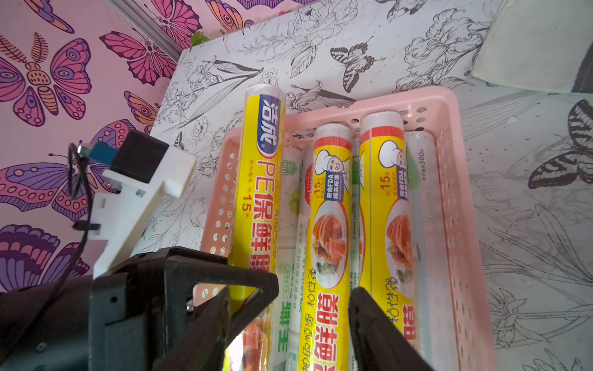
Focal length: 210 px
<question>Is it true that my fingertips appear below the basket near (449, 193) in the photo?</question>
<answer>Yes.</answer>
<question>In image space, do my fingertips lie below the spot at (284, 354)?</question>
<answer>No.</answer>
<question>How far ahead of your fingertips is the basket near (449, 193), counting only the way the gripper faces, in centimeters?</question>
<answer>Estimated 9.3 cm.</answer>
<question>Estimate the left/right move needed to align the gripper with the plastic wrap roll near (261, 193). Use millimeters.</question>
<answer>Should be 24 mm left.</answer>
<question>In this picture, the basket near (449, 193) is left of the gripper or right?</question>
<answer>Hmm, right.</answer>
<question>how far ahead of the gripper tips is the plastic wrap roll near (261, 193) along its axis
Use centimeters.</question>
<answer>That'd be 7.6 cm.</answer>
